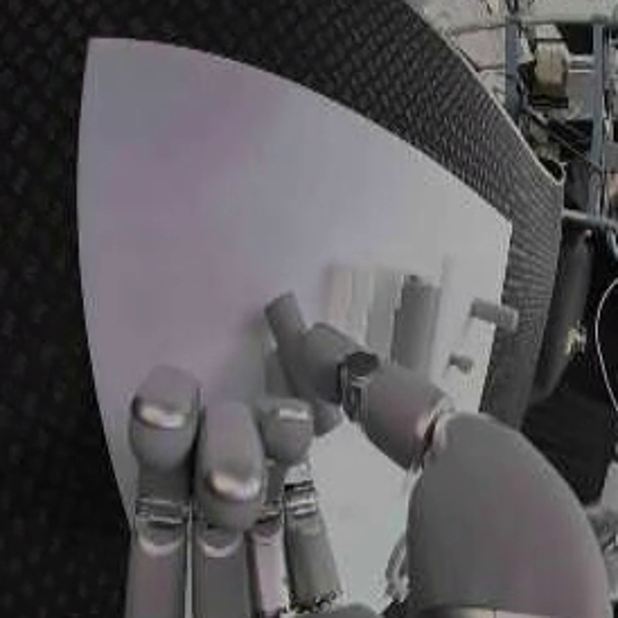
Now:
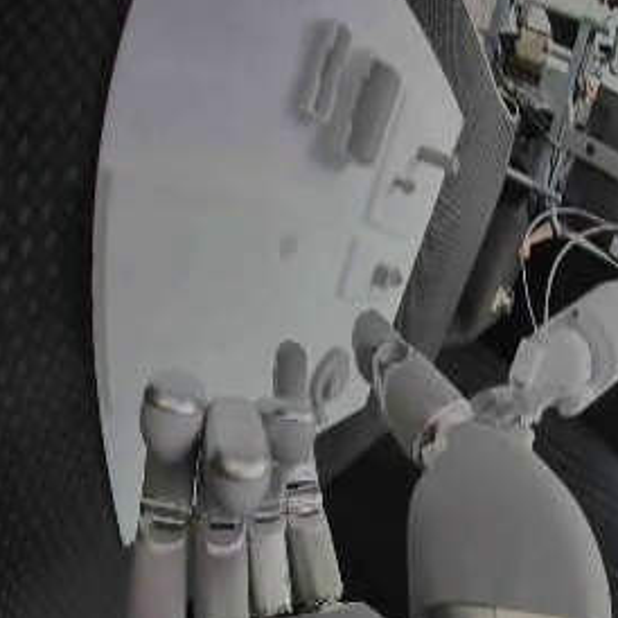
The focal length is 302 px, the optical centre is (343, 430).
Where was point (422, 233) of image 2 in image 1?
[487, 368]
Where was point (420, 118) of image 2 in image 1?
[467, 271]
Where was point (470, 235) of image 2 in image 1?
[535, 323]
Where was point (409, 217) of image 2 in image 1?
[471, 370]
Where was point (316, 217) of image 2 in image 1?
[371, 453]
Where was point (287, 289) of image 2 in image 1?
[351, 526]
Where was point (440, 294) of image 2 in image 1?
[513, 397]
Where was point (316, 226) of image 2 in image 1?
[373, 460]
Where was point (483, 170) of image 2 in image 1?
[539, 254]
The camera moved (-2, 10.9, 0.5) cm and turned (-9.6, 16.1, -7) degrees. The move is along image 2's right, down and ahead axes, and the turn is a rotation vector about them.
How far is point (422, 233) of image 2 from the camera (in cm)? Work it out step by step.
Match in image 1: (487, 368)
Lens distortion: too large to triangulate
Estimated depth ≈ 37.4 cm
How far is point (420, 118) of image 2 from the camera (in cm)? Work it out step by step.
Match in image 1: (467, 271)
Lens distortion: too large to triangulate
Estimated depth ≈ 23.7 cm
